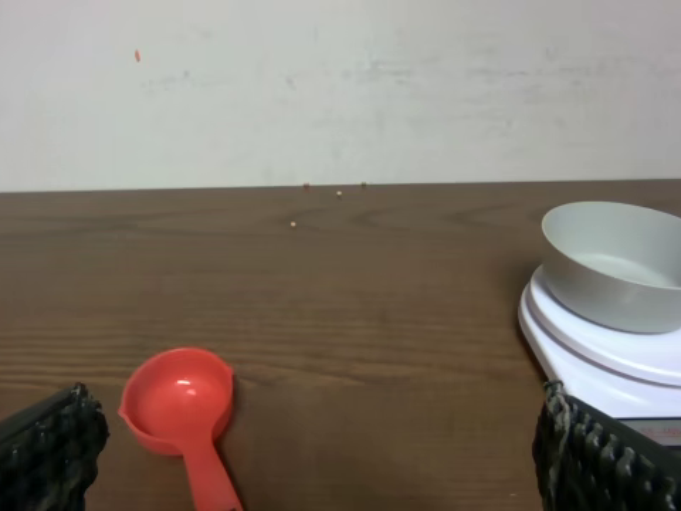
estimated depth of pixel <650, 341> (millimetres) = 300
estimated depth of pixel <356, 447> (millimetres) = 274
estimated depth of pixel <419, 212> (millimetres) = 541
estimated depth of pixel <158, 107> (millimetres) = 549
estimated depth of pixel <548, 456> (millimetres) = 96
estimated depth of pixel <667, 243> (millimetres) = 350
